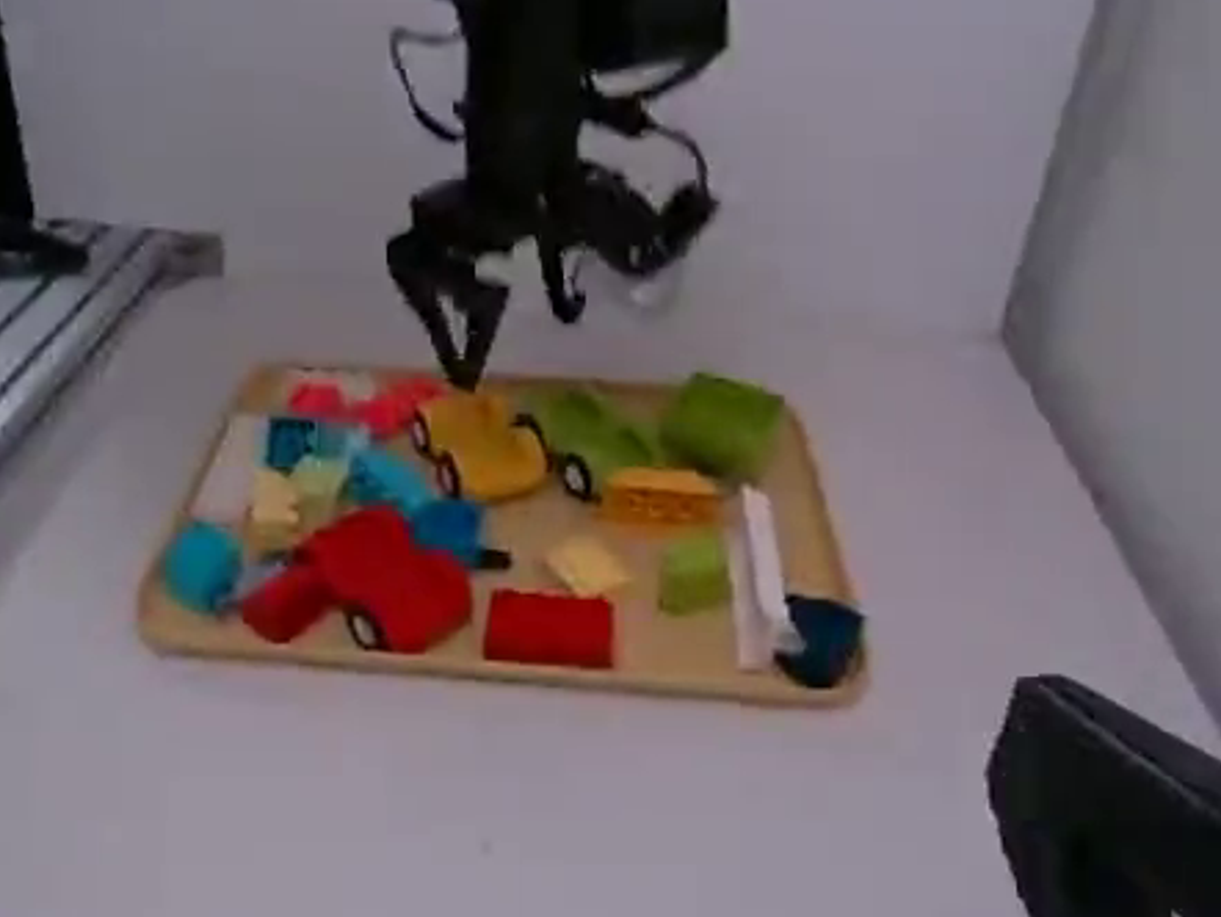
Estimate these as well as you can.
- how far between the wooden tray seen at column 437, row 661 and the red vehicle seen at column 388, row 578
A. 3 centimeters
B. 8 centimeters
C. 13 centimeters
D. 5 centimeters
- D
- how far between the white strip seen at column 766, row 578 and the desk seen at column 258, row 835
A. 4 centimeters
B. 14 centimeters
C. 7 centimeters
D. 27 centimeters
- D
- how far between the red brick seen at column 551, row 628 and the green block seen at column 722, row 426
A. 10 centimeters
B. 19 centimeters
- B
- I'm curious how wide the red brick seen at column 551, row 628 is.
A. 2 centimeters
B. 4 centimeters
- B
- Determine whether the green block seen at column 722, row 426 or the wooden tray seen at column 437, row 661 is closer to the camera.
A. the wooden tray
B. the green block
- A
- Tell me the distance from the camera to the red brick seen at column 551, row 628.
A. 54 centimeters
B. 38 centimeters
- A
